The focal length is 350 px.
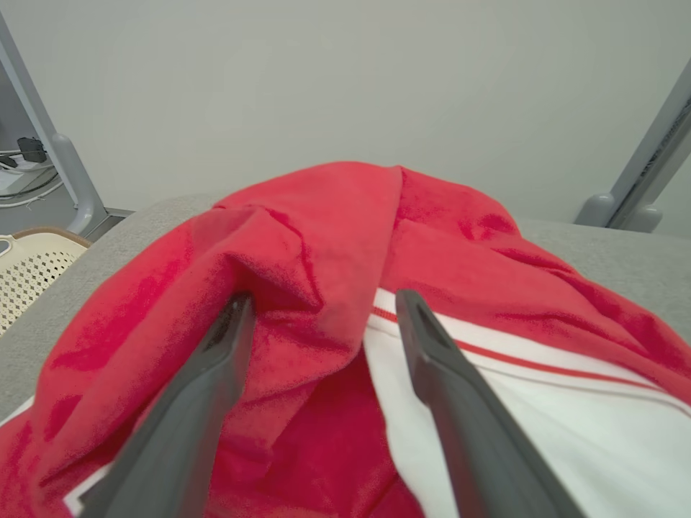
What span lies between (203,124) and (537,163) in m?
0.535

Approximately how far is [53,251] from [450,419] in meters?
0.767

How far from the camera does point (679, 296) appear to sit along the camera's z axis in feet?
0.721

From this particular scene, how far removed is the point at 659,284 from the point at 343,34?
445 millimetres

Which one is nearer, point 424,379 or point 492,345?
point 424,379

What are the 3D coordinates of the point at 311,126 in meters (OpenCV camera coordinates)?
(-0.054, -0.207, 0.558)

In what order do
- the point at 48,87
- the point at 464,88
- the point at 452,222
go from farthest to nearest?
1. the point at 48,87
2. the point at 464,88
3. the point at 452,222

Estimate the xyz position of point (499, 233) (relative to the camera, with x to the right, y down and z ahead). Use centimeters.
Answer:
(8.4, -1.4, 19.5)

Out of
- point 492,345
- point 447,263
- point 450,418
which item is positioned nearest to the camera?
point 450,418

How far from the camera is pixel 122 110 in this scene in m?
0.589

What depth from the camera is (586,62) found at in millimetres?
443

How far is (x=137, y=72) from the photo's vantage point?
21.35 inches

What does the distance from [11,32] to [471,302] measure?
0.800 m

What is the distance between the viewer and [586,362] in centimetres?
12.2

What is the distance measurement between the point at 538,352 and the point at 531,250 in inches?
2.70

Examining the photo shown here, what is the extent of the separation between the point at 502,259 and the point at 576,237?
0.514 feet

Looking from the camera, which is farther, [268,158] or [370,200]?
[268,158]

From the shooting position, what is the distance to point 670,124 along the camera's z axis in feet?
1.550

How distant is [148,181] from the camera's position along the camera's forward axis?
0.684 m

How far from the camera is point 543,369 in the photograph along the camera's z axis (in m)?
0.119

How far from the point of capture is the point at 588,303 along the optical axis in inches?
5.81

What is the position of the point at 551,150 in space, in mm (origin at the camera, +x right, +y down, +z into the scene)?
(300, -158, 522)

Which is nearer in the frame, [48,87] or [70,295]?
[70,295]
